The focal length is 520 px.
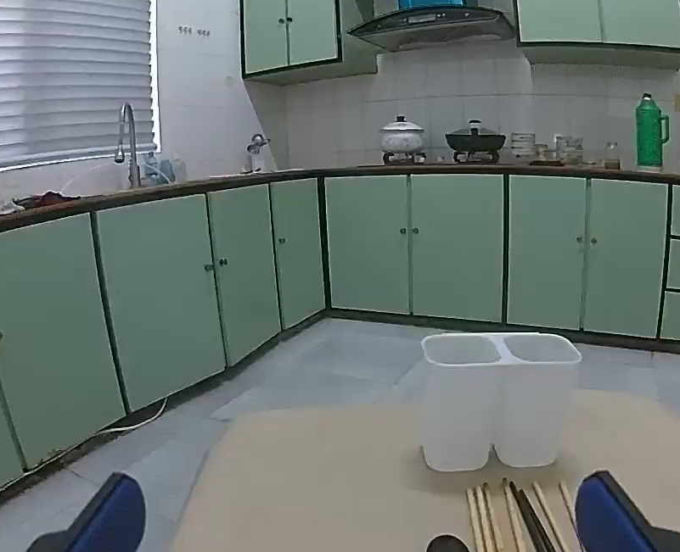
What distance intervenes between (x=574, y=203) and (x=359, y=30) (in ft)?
4.553

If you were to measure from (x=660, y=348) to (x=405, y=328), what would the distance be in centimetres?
125.7

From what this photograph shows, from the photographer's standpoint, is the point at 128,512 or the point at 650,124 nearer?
the point at 128,512

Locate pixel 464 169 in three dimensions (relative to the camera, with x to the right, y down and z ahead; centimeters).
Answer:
(56.5, -49.9, 231.4)

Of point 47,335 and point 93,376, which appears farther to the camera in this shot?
point 93,376

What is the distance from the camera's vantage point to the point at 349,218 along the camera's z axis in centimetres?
266.9

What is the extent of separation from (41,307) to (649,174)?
7.532 ft

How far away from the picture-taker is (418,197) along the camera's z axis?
2457 millimetres

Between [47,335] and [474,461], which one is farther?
[47,335]

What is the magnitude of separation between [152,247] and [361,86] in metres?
1.877

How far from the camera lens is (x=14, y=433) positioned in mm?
1233

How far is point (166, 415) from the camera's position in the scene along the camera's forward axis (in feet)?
5.717

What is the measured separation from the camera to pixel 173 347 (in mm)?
1802

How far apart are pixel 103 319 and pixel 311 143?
2.090 meters

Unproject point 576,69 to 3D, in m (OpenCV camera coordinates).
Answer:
(1.236, -1.144, 2.435)

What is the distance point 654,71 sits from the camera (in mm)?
2232

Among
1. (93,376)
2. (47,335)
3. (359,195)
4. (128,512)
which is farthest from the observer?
(359,195)

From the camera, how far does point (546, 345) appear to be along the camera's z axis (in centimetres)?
50.1

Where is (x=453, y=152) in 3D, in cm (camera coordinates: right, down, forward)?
(57.9, -64.9, 260.2)

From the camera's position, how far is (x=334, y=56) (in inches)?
103.04

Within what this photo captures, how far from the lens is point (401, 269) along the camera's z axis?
258.7 centimetres

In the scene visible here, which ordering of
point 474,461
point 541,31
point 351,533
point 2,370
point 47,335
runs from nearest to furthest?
1. point 351,533
2. point 474,461
3. point 2,370
4. point 47,335
5. point 541,31

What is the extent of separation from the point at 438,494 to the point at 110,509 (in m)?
0.413
